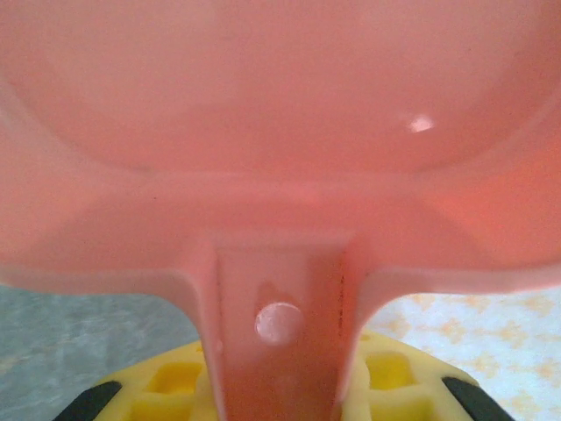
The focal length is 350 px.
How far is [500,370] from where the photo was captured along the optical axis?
688 millimetres

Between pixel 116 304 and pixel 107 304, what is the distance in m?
0.016

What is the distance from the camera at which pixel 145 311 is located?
0.555 m

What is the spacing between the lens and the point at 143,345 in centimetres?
54.7

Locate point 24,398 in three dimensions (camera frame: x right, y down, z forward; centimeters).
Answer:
(-26.9, 20.0, 36.6)

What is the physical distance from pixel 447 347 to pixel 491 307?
129 mm

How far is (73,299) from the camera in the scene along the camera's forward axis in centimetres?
42.4

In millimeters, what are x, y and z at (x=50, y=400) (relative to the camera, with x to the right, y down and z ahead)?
(-260, 217, 393)

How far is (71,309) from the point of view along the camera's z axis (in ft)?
1.382

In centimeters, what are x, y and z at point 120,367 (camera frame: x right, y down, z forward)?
(-22.7, 22.8, 49.7)

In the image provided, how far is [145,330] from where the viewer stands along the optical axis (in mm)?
552

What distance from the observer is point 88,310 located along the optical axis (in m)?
0.446

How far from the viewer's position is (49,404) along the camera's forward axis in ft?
1.284

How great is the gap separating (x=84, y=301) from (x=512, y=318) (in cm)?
79.7

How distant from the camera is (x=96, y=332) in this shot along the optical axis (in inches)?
18.04
